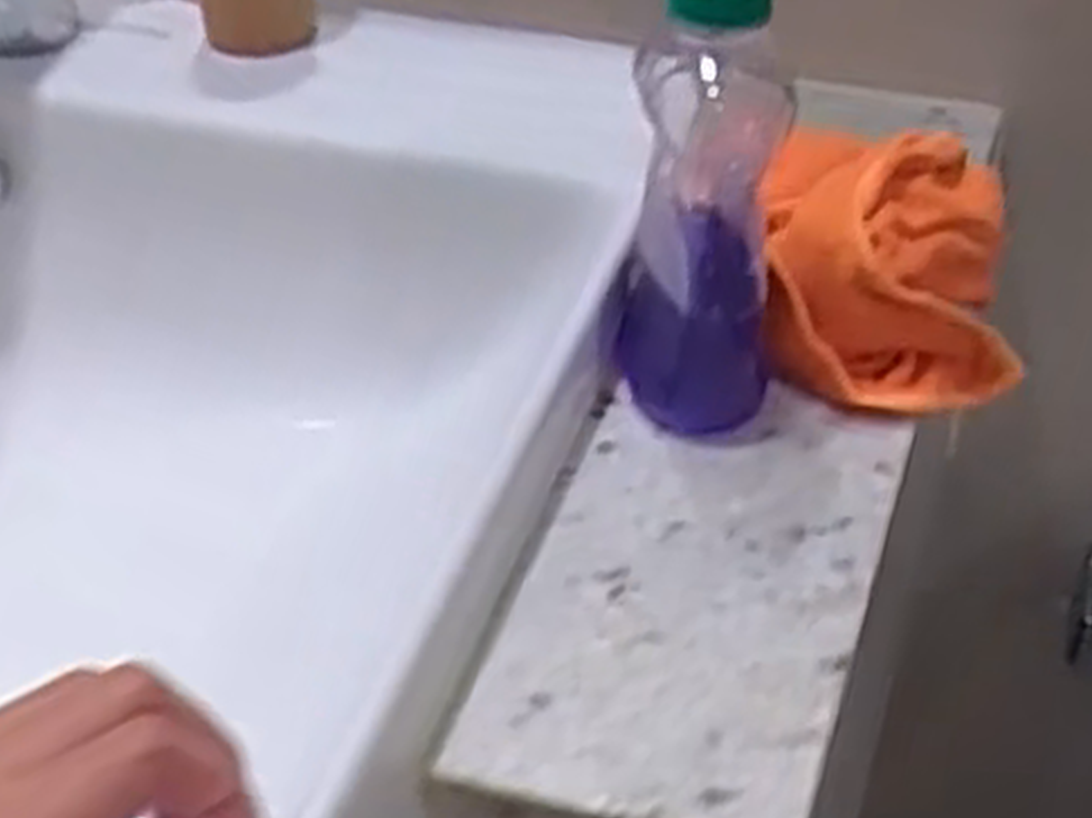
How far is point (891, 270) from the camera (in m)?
0.56
